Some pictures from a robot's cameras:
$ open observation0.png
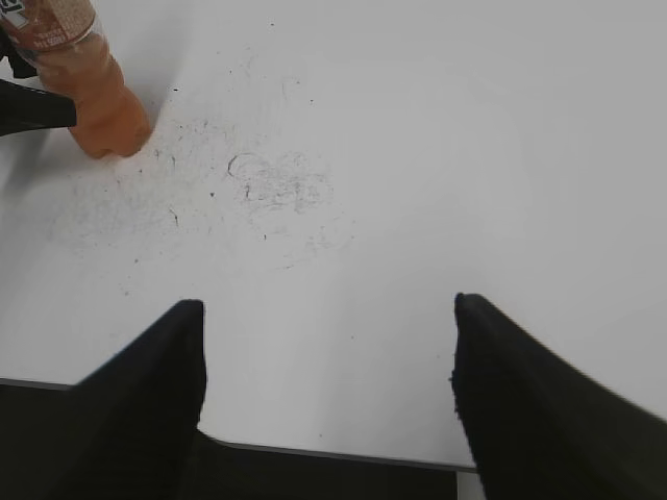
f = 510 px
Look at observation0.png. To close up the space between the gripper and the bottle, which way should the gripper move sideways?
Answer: left
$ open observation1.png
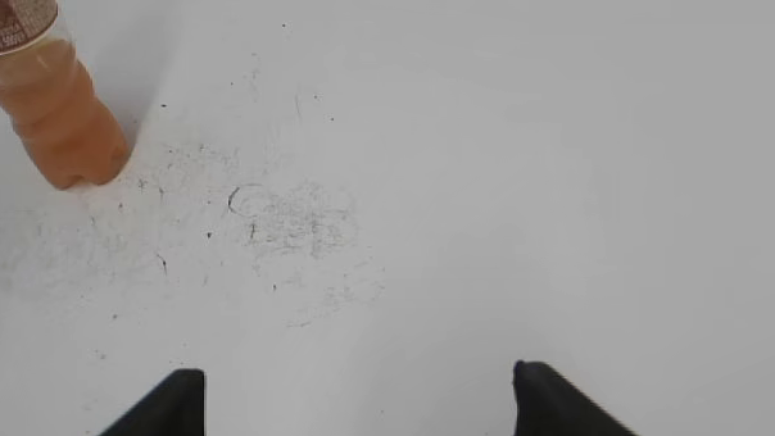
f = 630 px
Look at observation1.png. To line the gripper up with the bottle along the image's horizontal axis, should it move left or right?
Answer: left
